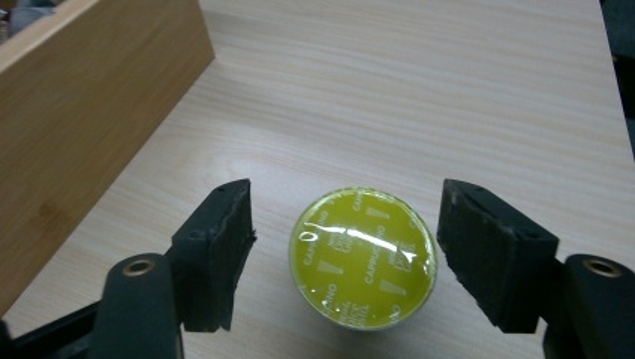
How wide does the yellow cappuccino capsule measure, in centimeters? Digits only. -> 5
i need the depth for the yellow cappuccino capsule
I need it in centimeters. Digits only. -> 11
